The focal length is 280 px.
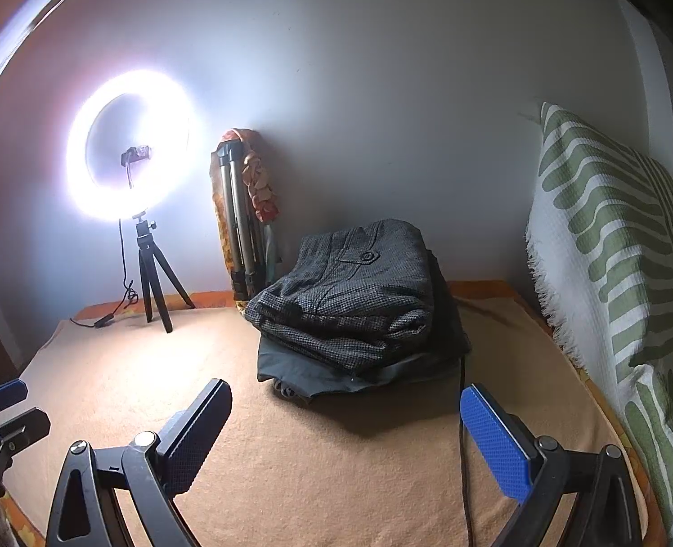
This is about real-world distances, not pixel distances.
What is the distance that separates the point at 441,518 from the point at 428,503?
0.76 inches

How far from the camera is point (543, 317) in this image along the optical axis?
0.39 metres

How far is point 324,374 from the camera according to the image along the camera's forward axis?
273 mm

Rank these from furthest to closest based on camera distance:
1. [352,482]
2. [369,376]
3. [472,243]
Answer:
[472,243], [369,376], [352,482]

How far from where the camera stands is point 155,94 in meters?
0.35

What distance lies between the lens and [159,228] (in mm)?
483

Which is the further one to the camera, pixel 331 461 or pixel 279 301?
pixel 279 301

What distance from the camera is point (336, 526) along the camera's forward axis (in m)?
0.16

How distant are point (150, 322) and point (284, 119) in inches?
17.80

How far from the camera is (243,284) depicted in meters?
0.48

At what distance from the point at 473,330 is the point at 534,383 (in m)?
0.13

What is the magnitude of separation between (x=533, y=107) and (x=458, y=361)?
1.665 ft

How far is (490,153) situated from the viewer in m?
0.43

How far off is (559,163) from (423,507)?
0.53 metres

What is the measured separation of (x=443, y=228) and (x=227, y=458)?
1.650 ft

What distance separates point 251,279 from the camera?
0.45 metres

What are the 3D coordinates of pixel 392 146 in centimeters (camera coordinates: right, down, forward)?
(9.6, -22.3, 45.2)

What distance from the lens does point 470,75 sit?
1.247 ft

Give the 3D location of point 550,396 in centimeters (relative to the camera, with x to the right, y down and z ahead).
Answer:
(26.0, 14.5, 24.3)

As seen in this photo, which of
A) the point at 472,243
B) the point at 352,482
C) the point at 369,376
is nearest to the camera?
the point at 352,482

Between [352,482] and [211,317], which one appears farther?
[211,317]

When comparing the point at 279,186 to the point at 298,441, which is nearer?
the point at 298,441

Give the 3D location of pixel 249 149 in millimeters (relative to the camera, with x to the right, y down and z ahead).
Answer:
(-145, -209, 422)
